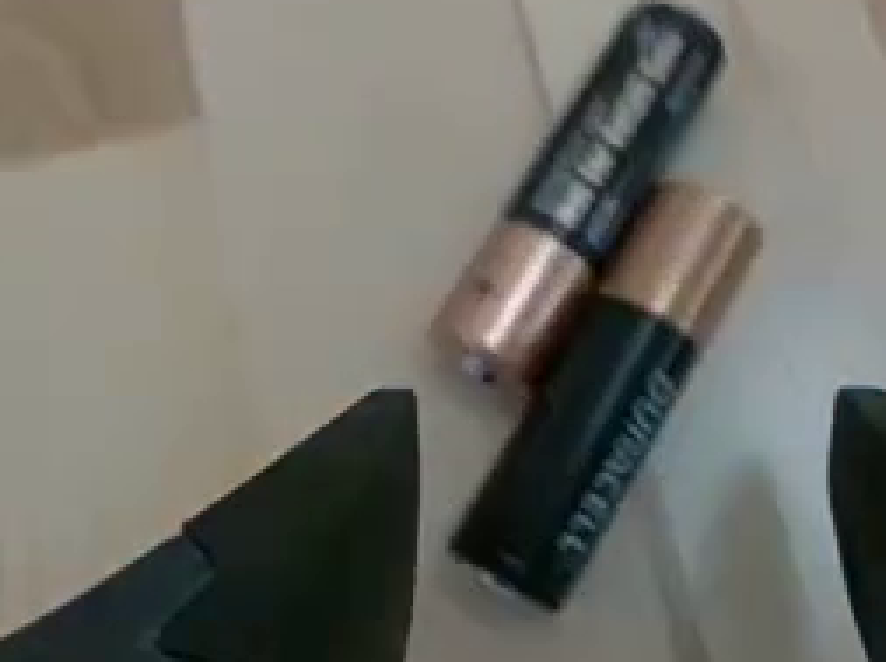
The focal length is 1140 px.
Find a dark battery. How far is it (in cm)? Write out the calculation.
Position in the image: (541, 516)
Edge pixels: (502, 582), (722, 200)
Size in pixels = sqrt((722 - 502)^2 + (582 - 200)^2) = 441 px
Real size ≈ 4.8 cm
Depth = focal length * real size / size in pixels = 1140 * 4.8 / 441 = 12.4 cm
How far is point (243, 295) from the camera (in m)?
0.13
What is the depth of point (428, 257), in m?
0.13
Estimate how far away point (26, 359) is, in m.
0.13
